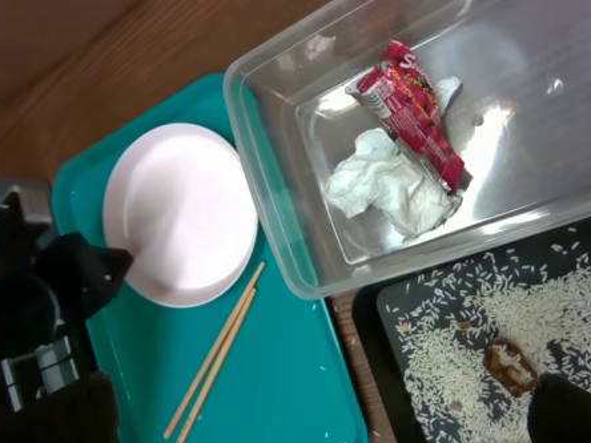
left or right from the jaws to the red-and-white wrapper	Right
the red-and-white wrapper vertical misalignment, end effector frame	3.3 centimetres up
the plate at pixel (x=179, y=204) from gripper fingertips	40.7 centimetres
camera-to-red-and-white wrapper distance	34.8 centimetres
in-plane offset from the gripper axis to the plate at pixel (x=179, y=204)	15.6 centimetres left / 8.9 centimetres down
